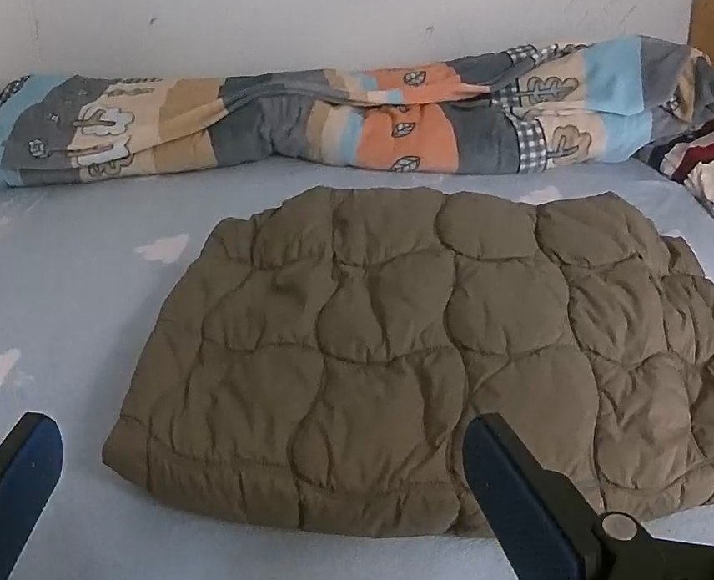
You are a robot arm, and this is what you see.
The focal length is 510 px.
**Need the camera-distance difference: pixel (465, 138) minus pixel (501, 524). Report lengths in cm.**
The front-to-back separation from pixel (501, 524) back to pixel (465, 138) is 76.1 cm.

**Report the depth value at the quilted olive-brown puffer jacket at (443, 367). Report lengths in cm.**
The camera sees the quilted olive-brown puffer jacket at (443, 367) at a depth of 33.3 cm.

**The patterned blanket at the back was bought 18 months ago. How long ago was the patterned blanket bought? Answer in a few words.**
18 months ago

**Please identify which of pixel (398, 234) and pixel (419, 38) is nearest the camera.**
In the comparison between pixel (398, 234) and pixel (419, 38), the closer to the camera is pixel (398, 234).

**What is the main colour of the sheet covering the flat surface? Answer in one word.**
Blue

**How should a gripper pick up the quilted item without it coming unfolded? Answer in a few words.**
Grip all layers together, lift slowly

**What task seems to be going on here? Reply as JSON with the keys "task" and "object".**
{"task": "folding or handling", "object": "quilted item"}

